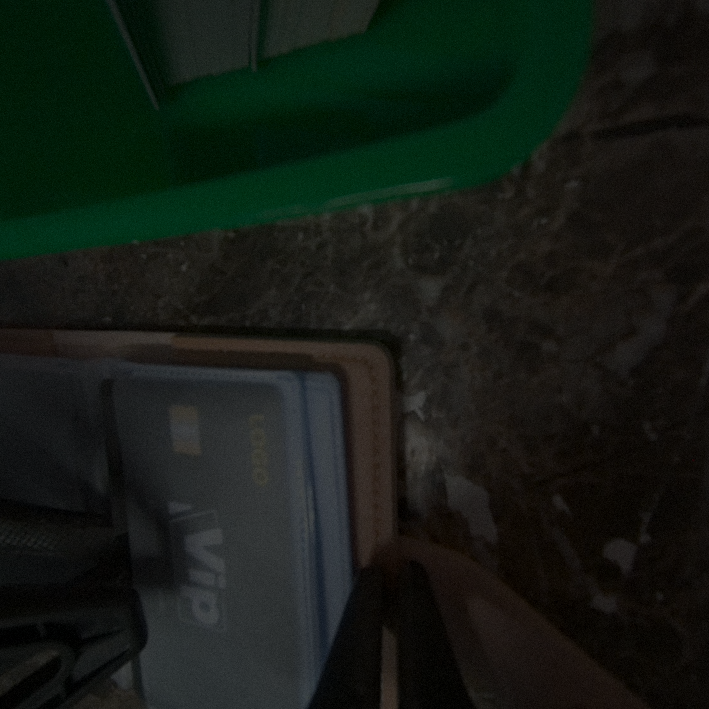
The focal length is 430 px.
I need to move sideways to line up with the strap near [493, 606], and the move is 2.3 cm to the right.
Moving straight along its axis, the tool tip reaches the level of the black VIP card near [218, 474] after 1.4 cm.
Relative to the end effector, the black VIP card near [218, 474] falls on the left.
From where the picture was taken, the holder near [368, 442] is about 9.0 cm away.
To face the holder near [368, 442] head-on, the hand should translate 0.3 cm to the left and 3.0 cm up.
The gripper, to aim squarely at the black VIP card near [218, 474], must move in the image up.
